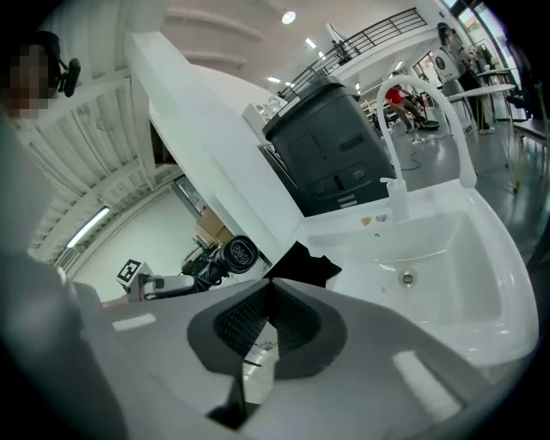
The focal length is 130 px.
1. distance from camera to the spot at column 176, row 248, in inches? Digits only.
123.0
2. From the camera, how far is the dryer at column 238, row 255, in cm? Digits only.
23.2
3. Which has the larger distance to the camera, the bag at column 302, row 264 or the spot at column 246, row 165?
spot at column 246, row 165
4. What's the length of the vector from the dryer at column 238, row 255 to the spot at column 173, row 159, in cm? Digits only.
341.0
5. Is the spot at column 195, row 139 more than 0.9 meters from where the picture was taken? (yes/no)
no
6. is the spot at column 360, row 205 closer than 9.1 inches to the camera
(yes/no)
no
